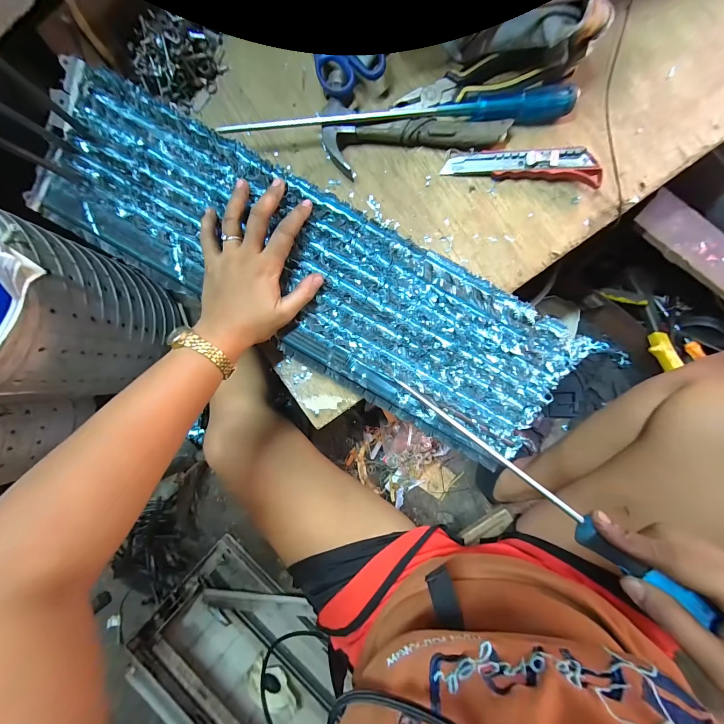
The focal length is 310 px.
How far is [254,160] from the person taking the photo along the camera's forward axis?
31.3cm

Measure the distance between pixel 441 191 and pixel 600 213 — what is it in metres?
0.17

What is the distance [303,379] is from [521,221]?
0.30 metres

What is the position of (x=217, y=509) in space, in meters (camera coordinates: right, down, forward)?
(-0.341, 0.347, 0.727)

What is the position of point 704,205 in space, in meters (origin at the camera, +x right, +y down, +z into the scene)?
(0.536, -0.245, 0.484)

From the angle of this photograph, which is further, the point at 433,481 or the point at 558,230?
the point at 433,481

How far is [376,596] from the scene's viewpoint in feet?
1.30

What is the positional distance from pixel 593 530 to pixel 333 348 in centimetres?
26.6

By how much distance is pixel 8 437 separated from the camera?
21.59 inches

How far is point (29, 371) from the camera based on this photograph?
16.33 inches

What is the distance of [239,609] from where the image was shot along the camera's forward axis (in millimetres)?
678

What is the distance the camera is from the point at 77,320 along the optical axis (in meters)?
0.45

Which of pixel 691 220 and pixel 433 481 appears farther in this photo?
pixel 433 481

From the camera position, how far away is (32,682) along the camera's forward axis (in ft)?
0.52

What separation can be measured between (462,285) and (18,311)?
0.51 metres

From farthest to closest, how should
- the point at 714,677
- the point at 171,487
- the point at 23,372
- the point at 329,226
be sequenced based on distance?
the point at 171,487 → the point at 23,372 → the point at 329,226 → the point at 714,677

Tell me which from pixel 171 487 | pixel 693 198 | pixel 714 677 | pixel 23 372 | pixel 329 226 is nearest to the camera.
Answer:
pixel 714 677

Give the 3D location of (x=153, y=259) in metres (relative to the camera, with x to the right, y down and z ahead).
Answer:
(-0.223, -0.110, 0.331)

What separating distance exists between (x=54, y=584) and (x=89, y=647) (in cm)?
4.2

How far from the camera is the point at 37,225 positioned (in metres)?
0.45

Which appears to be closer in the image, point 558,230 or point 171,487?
point 558,230

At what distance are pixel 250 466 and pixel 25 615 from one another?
0.853ft

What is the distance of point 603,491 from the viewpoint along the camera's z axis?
0.34 m
